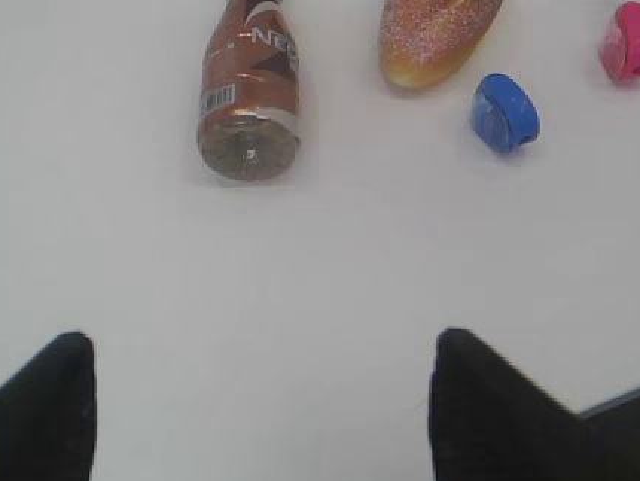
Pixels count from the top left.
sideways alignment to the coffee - 3 millimetres to the left
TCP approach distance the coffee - 281 millimetres
